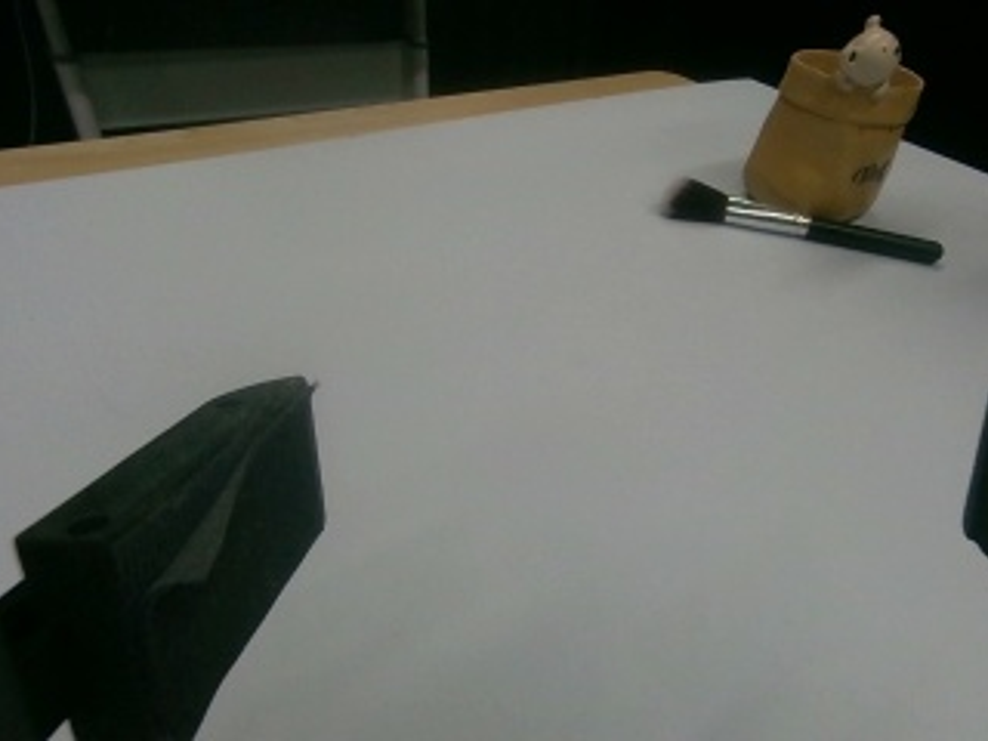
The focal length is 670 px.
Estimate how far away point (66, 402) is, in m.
0.211
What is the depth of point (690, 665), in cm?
17.0
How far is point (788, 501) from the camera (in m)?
0.219
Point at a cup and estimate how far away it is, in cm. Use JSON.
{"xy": [828, 146], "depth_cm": 35.4}
